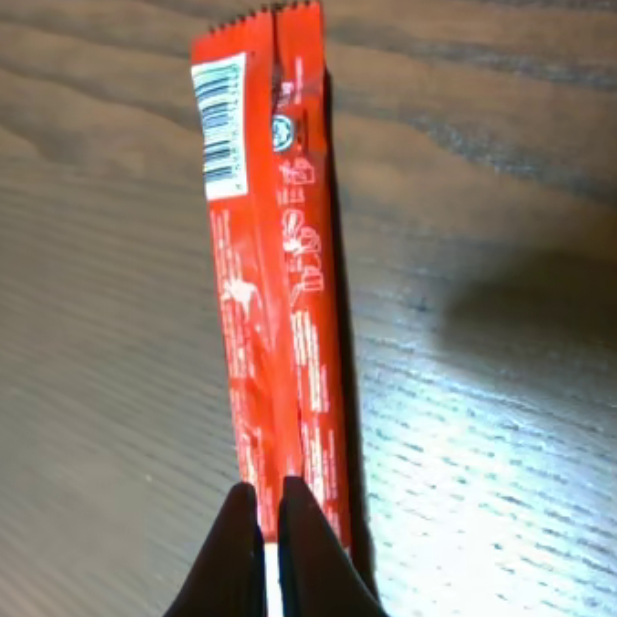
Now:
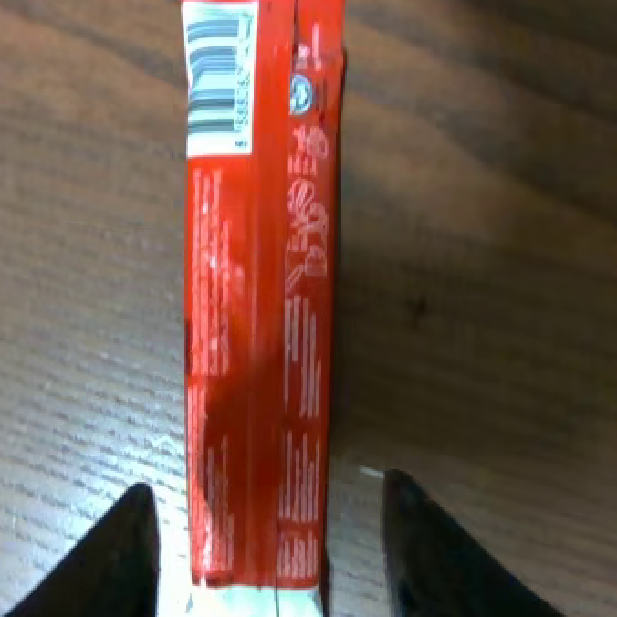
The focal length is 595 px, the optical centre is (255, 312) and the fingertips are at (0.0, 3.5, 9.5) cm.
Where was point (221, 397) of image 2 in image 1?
[251, 395]
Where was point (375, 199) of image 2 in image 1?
[370, 212]
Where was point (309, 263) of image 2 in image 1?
[306, 281]
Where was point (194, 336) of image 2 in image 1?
[227, 348]
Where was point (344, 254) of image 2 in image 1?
[347, 267]
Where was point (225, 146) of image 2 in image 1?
[228, 190]
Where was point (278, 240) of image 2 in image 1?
[279, 263]
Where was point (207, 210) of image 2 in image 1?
[222, 246]
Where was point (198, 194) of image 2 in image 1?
[215, 232]
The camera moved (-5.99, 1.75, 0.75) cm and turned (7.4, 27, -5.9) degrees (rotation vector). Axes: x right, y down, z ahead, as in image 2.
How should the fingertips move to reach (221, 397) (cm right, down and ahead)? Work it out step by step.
In image 1: (251, 395)
Lens distortion: small
Corrected for the turn = (251, 395) rotated by (-7.4, -27, 5.9) degrees = (-73, 476)
Shift in x = -73 - 221 = -294 px
Pixels from centre = -73 - 255 = -328 px
Depth = (focal length × move right - pixels from centre × move ahead) / shift = (595 × (-5.99) - (-328) × 0.75) / (-294) = (-3564.05 - (-246)) / (-294) = -3318.05 / (-294) = 11.3 cm
Right of the camera = (x - centre x) × depth / focal length = (221 - 255) × 11.3 / 595 = -0.6 cm
Down from the camera = (y - centre y) × depth / focal length = (397 - 312) × 11.3 / 595 = 1.6 cm
From the fingertips = (right, down, depth) - fingertips = (-0.6, 1.6, 11.3) - (0.0, 3.5, 9.5) = (-0.6, -1.9, 1.8) cm
Would closing now pinch that exact spot? no
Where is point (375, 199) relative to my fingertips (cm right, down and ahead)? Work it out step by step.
In image 1: (370, 212)
Lens distortion: small
Corrected for the turn = (370, 212) rotated by (-7.4, -27, 5.9) degrees = (90, 288)
Shift in x = 90 - 375 = -285 px
Pixels from centre = 90 - 255 = -165 px
Depth = (focal length × move right - pixels from centre × move ahead) / shift = (595 × (-5.99) - (-165) × 0.75) / (-285) = (-3564.05 - (-123.75)) / (-285) = -3440.3 / (-285) = 12.1 cm
Right of the camera = (x - centre x) × depth / focal length = (375 - 255) × 12.1 / 595 = 2.4 cm
Down from the camera = (y - centre y) × depth / focal length = (199 - 312) × 12.1 / 595 = -2.3 cm
From the fingertips = (right, down, depth) - fingertips = (2.4, -2.3, 12.1) - (0.0, 3.5, 9.5) = (2.4, -5.8, 2.6) cm
Would closing now pinch that exact spot? no
